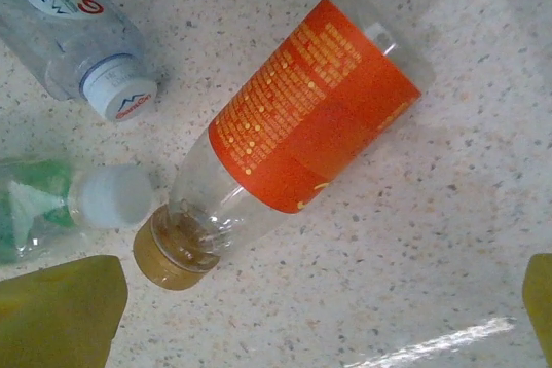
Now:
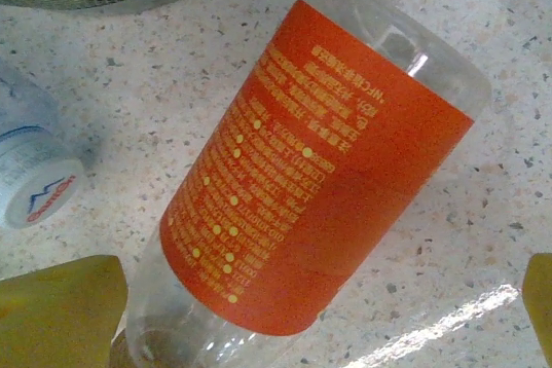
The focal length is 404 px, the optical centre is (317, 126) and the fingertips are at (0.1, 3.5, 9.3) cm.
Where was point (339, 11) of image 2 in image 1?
[348, 7]
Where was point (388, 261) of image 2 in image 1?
[357, 198]
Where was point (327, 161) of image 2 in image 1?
[321, 92]
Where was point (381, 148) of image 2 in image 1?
[355, 89]
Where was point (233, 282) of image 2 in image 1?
[251, 160]
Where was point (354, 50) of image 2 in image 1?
[349, 29]
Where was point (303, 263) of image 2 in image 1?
[295, 156]
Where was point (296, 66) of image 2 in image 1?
[314, 34]
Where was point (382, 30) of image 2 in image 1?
[371, 23]
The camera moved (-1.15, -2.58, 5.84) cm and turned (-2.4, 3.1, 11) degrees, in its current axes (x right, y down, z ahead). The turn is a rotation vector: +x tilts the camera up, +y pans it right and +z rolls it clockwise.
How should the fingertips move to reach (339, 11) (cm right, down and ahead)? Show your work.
In image 1: (348, 7)
Lens distortion: small
Corrected for the turn = (348, 7) rotated by (2.4, -3.1, -11) degrees = (301, -13)
Shift in x = 301 - 339 = -38 px
Pixels from centre = 301 - 317 = -16 px
Depth = (focal length × move right - pixels from centre × move ahead) / shift = (404 × (-1.15) - (-16) × 5.84) / (-38) = (-464.6 - (-93.44)) / (-38) = -371.16 / (-38) = 9.8 cm
Right of the camera = (x - centre x) × depth / focal length = (339 - 317) × 9.8 / 404 = 0.5 cm
Down from the camera = (y - centre y) × depth / focal length = (11 - 126) × 9.8 / 404 = -2.8 cm
From the fingertips = (right, down, depth) - fingertips = (0.5, -2.8, 9.8) - (0.1, 3.5, 9.3) = (0.4, -6.3, 0.5) cm
Between the fingers? no
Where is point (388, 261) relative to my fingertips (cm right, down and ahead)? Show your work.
In image 1: (357, 198)
Lens distortion: small
Corrected for the turn = (357, 198) rotated by (2.4, -3.1, -11) degrees = (346, 174)
Shift in y = 174 - 261 = -87 px
Pixels from centre = 174 - 126 = 48 px
Depth = (focal length × move down - pixels from centre × move ahead) / shift = (404 × (-2.58) - 48 × 5.84) / (-87) = (-1042.32 - 280.32) / (-87) = -1322.64 / (-87) = 15.2 cm
Right of the camera = (x - centre x) × depth / focal length = (388 - 317) × 15.2 / 404 = 2.7 cm
Down from the camera = (y - centre y) × depth / focal length = (261 - 126) × 15.2 / 404 = 5.1 cm
From the fingertips = (right, down, depth) - fingertips = (2.7, 5.1, 15.2) - (0.1, 3.5, 9.3) = (2.6, 1.6, 5.9) cm
Between the fingers? no
